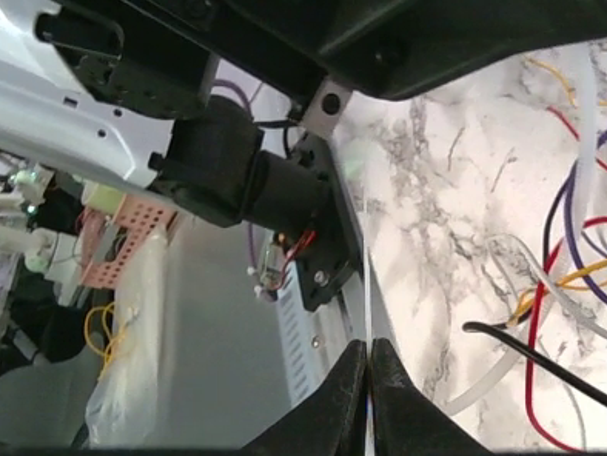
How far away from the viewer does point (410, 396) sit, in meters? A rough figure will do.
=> 0.10 meters
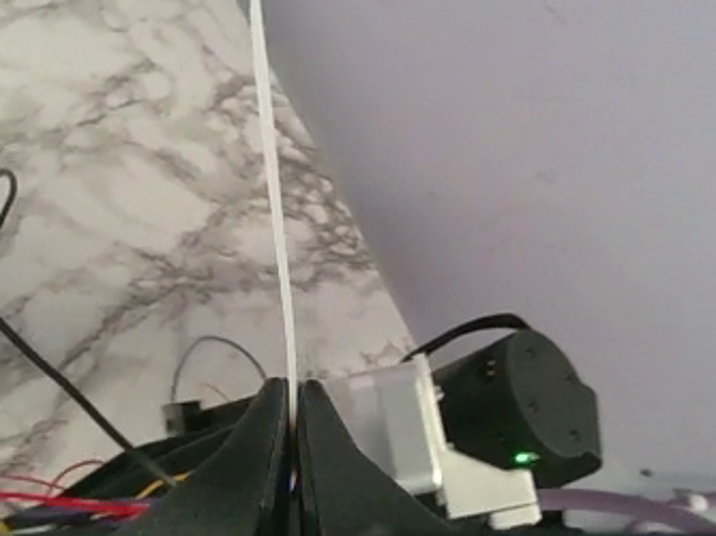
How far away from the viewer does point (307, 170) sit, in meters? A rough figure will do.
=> 0.86 meters
